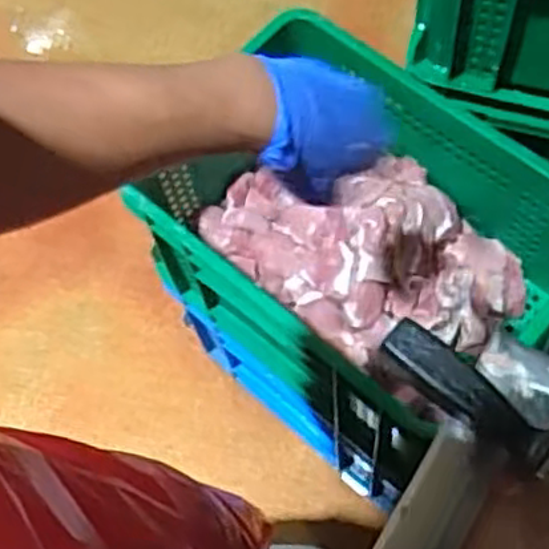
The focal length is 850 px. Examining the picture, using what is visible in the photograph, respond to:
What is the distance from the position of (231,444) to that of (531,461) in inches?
39.04

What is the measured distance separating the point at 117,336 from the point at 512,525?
1.09 meters

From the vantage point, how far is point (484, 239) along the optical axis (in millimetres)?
1212

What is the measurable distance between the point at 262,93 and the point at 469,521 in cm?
28.6

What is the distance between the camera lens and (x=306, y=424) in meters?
1.36

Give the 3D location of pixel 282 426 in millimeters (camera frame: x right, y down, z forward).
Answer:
(13, 252, 1421)

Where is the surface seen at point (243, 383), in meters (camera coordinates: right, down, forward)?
(-0.051, 0.184, 1.440)

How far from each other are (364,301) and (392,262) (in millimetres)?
67

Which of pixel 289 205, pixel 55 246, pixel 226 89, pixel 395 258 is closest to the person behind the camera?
pixel 226 89

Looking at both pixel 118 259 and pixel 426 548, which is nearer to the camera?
pixel 426 548

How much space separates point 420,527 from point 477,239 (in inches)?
29.72

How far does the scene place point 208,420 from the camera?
4.806ft

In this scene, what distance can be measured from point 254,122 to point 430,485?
24.4 centimetres

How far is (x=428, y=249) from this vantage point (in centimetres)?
115.2

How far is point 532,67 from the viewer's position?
40.83 inches

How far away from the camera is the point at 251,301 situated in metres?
0.99

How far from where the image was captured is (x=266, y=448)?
142.6 cm

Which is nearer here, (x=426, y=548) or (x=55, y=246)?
(x=426, y=548)

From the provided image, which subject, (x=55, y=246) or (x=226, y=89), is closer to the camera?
(x=226, y=89)

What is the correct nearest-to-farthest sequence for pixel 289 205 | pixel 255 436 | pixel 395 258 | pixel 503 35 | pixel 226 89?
pixel 226 89
pixel 503 35
pixel 395 258
pixel 289 205
pixel 255 436

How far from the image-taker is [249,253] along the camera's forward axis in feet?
3.96

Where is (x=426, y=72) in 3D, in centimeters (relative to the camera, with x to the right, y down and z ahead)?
(19.5, -26.0, 108.7)

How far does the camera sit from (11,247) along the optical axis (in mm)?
1608
